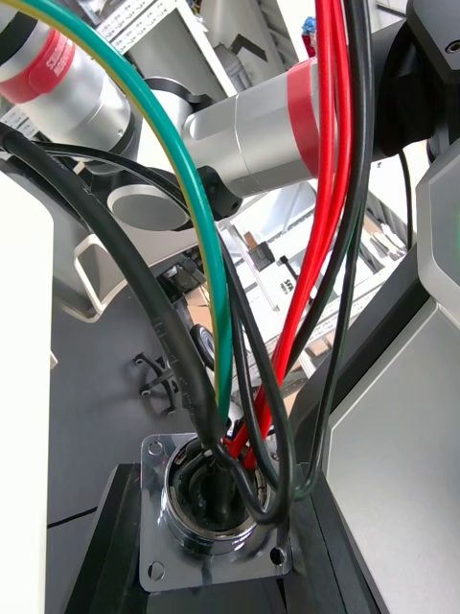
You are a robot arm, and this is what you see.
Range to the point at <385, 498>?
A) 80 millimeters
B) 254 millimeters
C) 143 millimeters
C
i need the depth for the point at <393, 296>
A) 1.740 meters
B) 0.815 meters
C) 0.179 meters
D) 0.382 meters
C
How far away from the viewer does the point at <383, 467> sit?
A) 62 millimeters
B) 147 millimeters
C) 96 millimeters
B
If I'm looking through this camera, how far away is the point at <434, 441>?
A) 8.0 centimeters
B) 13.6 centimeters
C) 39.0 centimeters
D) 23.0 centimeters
B
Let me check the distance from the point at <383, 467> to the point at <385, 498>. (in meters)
0.011 meters.
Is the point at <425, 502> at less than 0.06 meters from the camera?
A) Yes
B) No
B
